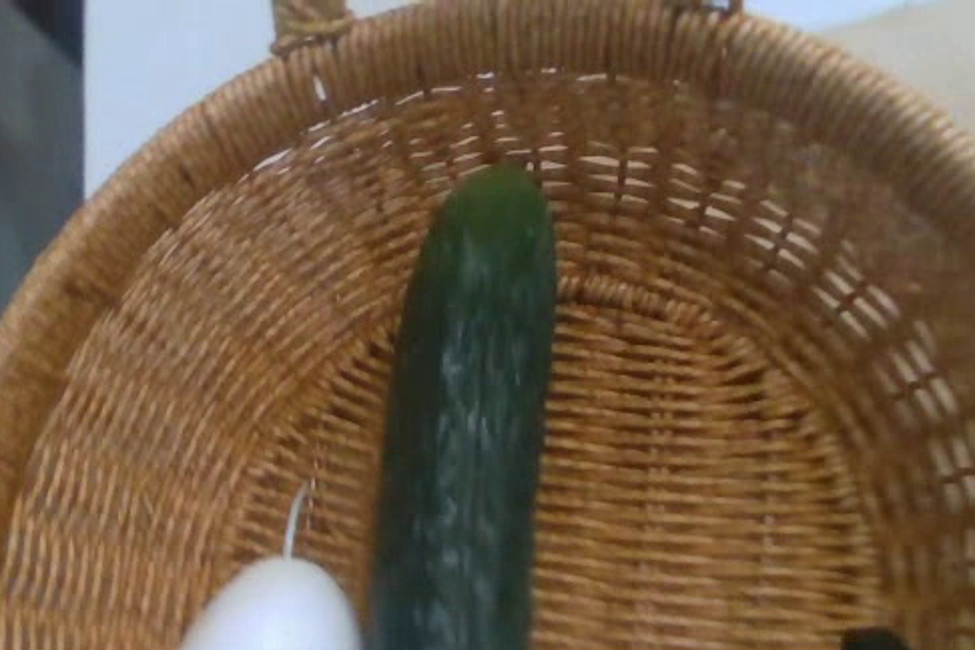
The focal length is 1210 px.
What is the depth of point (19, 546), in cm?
30.0
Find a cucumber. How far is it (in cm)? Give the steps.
Pixel: (462, 584)
Opposite edges: (377, 514), (533, 526)
Apparent size = sqrt((533 - 377)^2 + (526 - 514)^2) = 156 px
True size ≈ 3.5 cm
Distance from the camera = focal length * true size / apparent size = 1210 * 3.5 / 156 = 27.1 cm
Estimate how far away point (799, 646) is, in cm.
28.3
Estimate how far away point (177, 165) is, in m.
0.29
